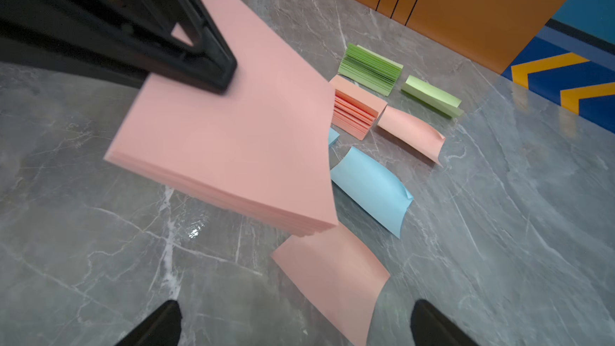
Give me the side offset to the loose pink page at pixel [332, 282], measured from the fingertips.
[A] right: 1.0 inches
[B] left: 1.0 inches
A
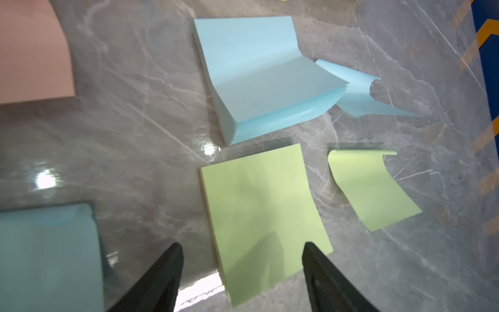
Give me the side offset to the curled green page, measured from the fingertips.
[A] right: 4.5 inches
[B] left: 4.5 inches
A
